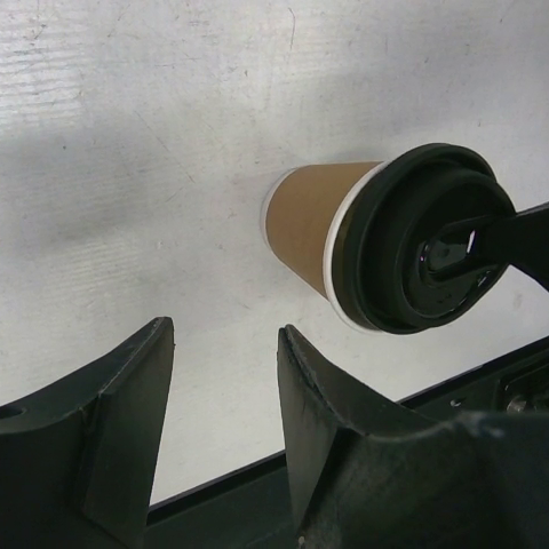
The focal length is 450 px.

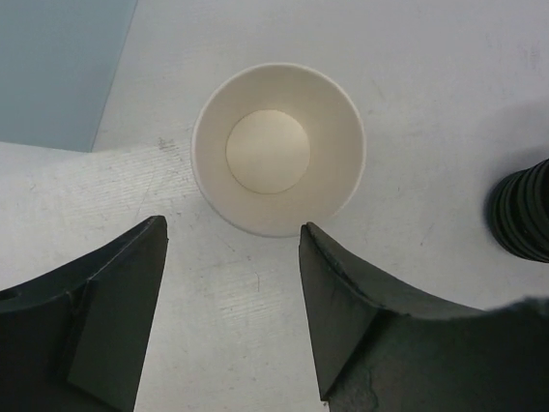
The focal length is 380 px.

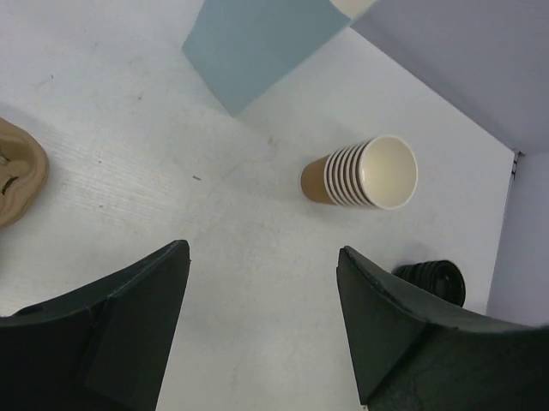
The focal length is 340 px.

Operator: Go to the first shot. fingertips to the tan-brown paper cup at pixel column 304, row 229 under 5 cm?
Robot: No
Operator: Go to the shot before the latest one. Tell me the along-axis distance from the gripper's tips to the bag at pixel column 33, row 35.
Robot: I'd say 13.4 cm.
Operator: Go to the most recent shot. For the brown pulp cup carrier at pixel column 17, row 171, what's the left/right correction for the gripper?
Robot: My estimate is 26.2 cm left.
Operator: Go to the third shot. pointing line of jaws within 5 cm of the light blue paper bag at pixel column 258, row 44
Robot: Yes
